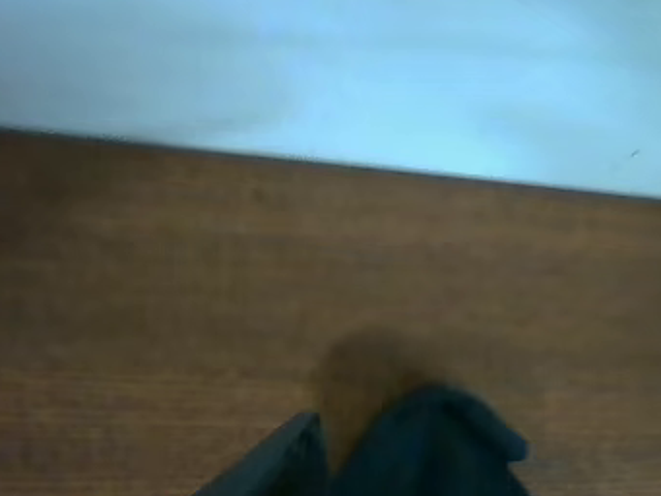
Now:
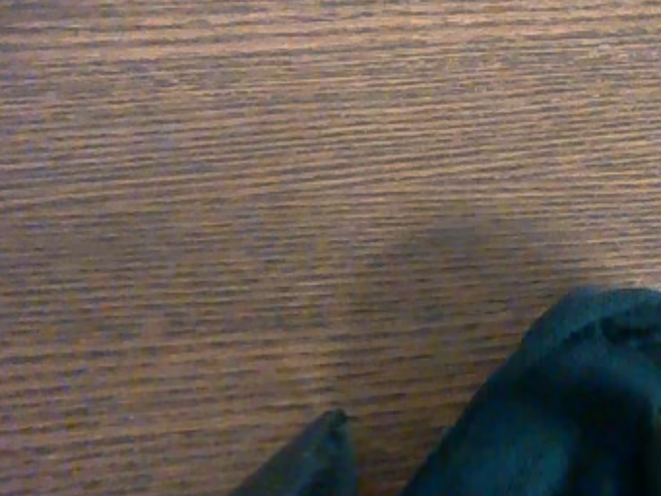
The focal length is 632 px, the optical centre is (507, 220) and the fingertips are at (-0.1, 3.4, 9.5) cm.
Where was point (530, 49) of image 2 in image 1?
[441, 249]
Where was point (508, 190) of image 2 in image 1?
[417, 325]
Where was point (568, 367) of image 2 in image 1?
[428, 416]
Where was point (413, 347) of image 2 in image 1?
[356, 398]
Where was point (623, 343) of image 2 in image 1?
[450, 413]
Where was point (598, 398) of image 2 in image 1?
[436, 437]
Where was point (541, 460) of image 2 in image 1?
[409, 460]
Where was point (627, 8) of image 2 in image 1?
[498, 229]
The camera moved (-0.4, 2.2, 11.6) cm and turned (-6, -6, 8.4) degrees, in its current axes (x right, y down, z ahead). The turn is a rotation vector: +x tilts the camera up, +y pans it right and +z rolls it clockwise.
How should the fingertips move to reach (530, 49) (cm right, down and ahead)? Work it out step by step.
Same point in image 1: (441, 249)
Lens distortion: small
With the camera's turn undone = (441, 249) rotated by (6, 6, -8.4) degrees = (507, 187)
Parallax in y = 187 - 49 = 138 px
Pixels from centre = 187 - 220 = -33 px
Depth = (focal length × move down - pixels from centre × move ahead) / parallax = (632 × 2.2 - (-33) × 11.6) / 138 = (1390.4 - (-382.8)) / 138 = 1773.2 / 138 = 12.8 cm
Right of the camera = (x - centre x) × depth / focal length = (530 - 507) × 12.8 / 632 = 0.5 cm
Down from the camera = (y - centre y) × depth / focal length = (49 - 220) × 12.8 / 632 = -3.5 cm
Offset = (right, down, depth) - fingertips = (0.5, -3.5, 12.8) - (-0.1, 3.4, 9.5) = (0.6, -6.9, 3.3) cm
Is that point where the fingertips would close? no
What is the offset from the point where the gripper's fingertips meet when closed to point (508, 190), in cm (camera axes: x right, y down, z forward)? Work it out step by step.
Same point in image 1: (417, 325)
Lens distortion: small
With the camera's turn undone = (417, 325) rotated by (6, 6, -8.4) degrees = (495, 264)
Parallax in y = 264 - 190 = 74 px
Pixels from centre = 264 - 220 = 44 px
Depth = (focal length × move down - pixels from centre × move ahead) / parallax = (632 × 2.2 - 44 × 11.6) / 74 = (1390.4 - 510.4) / 74 = 880 / 74 = 11.9 cm
Right of the camera = (x - centre x) × depth / focal length = (508 - 507) × 11.9 / 632 = 0.0 cm
Down from the camera = (y - centre y) × depth / focal length = (190 - 220) × 11.9 / 632 = -0.6 cm
Offset = (right, down, depth) - fingertips = (0.0, -0.6, 11.9) - (-0.1, 3.4, 9.5) = (0.1, -4.0, 2.4) cm
Is that point where the fingertips would close? no
